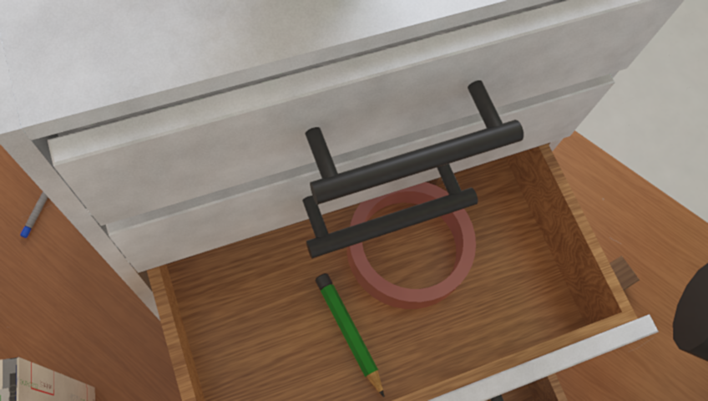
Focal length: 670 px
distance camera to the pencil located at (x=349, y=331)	482 millimetres
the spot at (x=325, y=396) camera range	474 millimetres
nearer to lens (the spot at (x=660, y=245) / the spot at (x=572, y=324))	The spot at (x=572, y=324)
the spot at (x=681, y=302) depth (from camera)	580 millimetres
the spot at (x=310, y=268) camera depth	507 millimetres
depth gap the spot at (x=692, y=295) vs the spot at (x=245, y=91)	285 millimetres
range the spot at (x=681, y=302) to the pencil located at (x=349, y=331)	302 millimetres
